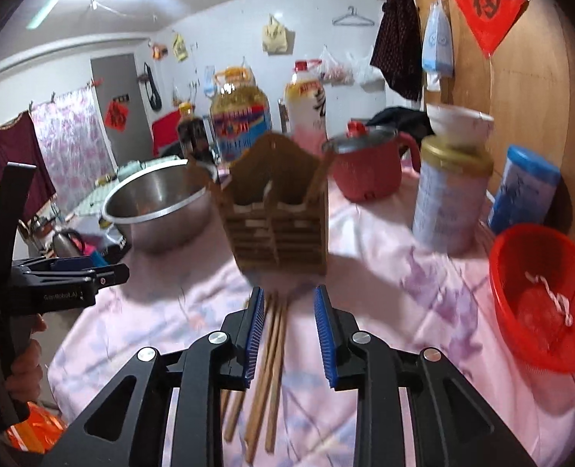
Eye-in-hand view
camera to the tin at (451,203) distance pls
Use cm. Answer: Roughly 28.9 cm from the viewpoint.
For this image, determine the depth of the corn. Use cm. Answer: I can't spot any corn.
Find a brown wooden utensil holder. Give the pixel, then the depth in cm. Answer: (279,218), 30.1 cm
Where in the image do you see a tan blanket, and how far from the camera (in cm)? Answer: I don't see any tan blanket in this image.
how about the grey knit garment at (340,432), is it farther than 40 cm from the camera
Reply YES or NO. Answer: I can't spot any grey knit garment.
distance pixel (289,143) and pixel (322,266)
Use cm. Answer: About 17.7 cm.
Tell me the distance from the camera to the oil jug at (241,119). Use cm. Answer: About 55.5 cm from the camera.
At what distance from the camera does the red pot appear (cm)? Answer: Somewhere near 42.5 cm.
